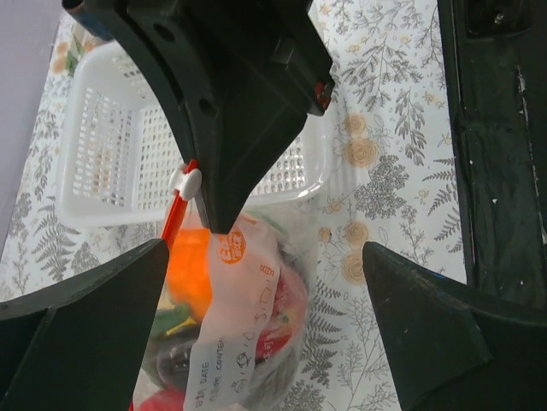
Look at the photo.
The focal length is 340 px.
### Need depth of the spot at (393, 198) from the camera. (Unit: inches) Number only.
15.9

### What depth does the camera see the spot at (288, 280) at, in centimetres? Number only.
23.4

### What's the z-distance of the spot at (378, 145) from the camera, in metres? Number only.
0.427

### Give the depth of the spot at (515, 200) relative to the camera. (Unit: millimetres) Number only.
365

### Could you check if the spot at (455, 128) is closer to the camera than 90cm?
Yes

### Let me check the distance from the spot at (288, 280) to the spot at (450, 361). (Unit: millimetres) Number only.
158

